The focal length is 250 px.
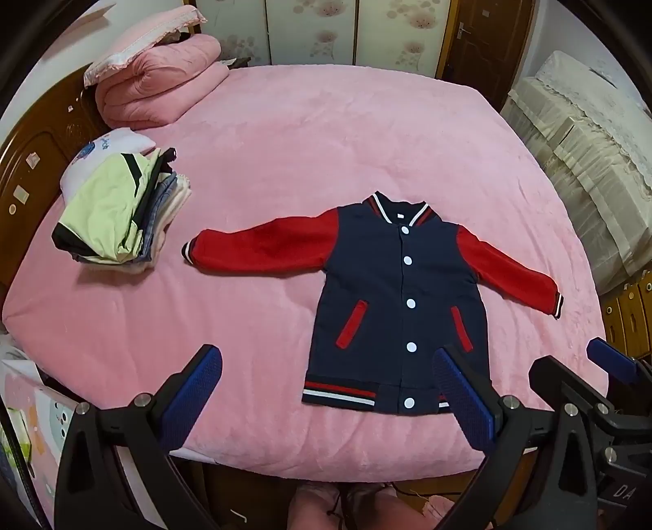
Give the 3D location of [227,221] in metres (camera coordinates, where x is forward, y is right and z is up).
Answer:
(0.507, -0.211, 0.121)

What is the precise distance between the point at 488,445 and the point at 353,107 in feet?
3.263

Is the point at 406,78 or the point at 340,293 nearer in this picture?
the point at 340,293

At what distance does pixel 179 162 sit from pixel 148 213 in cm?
32.2

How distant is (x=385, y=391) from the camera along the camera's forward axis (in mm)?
350

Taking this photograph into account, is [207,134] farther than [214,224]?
Yes

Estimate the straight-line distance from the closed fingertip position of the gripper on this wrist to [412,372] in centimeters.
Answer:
28.9

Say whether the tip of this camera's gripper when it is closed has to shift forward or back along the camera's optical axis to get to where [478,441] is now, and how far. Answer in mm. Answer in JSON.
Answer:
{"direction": "back", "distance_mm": 70}

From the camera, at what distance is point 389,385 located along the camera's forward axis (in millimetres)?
354

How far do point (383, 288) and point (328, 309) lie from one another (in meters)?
0.100

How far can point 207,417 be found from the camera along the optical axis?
33.1 cm

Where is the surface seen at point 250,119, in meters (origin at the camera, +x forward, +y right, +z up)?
(0.736, -0.267, 0.560)

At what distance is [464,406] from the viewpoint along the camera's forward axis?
0.242ft

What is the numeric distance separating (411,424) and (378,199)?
0.432m

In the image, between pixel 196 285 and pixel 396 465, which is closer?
pixel 396 465

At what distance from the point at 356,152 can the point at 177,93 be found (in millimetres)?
906

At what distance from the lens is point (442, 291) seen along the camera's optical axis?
424mm

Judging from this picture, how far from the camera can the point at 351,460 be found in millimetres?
316

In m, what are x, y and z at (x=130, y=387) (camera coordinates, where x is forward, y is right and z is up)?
(0.337, -0.371, -0.207)

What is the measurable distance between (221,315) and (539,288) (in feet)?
2.177

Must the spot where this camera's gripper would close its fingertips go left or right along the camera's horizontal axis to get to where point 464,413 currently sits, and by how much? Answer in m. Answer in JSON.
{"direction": "right", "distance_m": 0.052}

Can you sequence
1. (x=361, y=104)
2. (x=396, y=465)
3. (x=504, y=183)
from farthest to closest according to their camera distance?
(x=361, y=104) → (x=504, y=183) → (x=396, y=465)

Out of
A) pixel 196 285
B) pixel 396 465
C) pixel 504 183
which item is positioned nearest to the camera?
pixel 396 465

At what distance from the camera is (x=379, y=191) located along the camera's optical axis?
551 mm

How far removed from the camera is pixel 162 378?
1.157ft

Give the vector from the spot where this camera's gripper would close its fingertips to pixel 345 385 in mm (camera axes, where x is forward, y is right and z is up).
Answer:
(227, 30, -126)

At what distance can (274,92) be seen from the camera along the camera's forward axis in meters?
0.871
